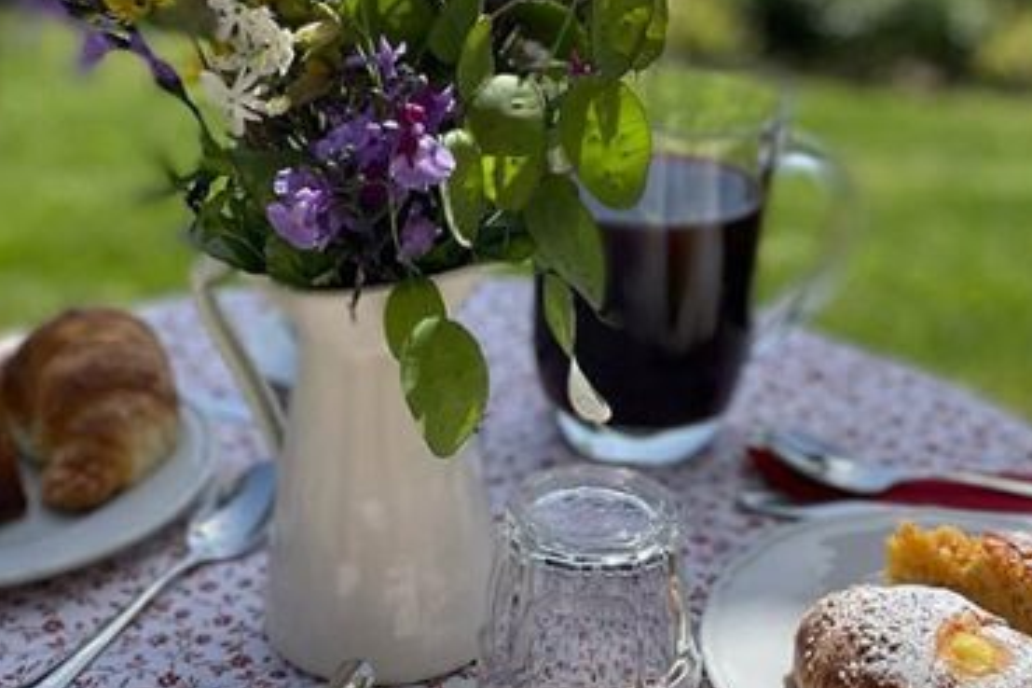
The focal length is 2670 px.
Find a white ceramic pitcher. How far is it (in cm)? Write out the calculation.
Location: (362, 496)
Endpoints: (295, 289), (412, 681)
Apparent size = √((412 - 295)² + (681 - 289)²) = 409 px
Physical size ≈ 15.5 cm
Distance from the camera = focal length · physical size / apparent size = 2670 · 15.5 / 409 = 101.2 cm
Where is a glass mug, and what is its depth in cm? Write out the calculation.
Location: (692, 272)
Endpoints: (611, 460), (770, 96)
Apparent size = √((770 - 611)² + (460 - 96)²) = 397 px
Physical size ≈ 17.3 cm
Distance from the camera = focal length · physical size / apparent size = 2670 · 17.3 / 397 = 116.4 cm
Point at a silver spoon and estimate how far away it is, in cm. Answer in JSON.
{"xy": [983, 482], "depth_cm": 116.3}
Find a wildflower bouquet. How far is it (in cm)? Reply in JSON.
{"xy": [418, 40], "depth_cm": 93.5}
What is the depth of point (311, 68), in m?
0.917
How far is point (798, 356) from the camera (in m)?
1.327
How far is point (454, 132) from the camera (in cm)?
89.6
